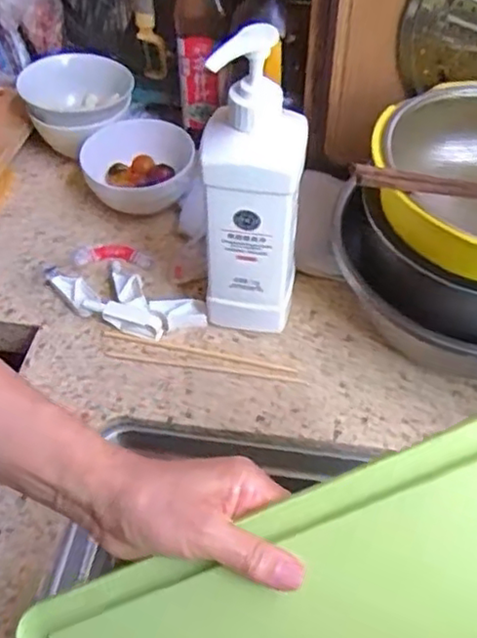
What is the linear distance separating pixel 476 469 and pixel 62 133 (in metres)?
0.637

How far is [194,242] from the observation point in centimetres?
73.3

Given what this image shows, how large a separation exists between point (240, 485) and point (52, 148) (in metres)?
0.589

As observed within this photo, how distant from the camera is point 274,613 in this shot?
0.374m

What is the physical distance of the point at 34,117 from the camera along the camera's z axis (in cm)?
77.8

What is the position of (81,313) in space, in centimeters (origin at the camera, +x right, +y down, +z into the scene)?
(-15.9, -0.6, 67.1)

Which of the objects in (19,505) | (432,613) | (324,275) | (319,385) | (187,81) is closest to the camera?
(432,613)

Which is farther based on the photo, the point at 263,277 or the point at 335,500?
the point at 263,277

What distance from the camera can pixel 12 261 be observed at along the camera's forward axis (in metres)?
0.725

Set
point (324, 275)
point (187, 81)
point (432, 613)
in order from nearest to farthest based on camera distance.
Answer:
1. point (432, 613)
2. point (324, 275)
3. point (187, 81)

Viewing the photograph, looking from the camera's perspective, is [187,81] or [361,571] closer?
[361,571]

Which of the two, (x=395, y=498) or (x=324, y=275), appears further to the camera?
(x=324, y=275)

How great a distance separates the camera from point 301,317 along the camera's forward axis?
676 mm

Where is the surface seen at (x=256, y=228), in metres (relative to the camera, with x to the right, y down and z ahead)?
(0.015, -0.076, 0.552)

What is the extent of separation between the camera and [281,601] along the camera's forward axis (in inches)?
14.70

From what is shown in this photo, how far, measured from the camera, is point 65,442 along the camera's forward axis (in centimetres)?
37.1

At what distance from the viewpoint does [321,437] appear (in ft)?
1.929

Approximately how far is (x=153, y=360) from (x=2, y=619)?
0.824 feet

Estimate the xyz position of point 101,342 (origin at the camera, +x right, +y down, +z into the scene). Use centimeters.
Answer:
(-13.5, 2.3, 65.4)

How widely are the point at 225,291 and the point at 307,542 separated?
29.5 cm

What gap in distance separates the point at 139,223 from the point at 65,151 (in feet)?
0.470

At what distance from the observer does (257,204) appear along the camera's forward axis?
0.532m

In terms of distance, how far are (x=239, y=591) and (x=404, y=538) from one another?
0.098m
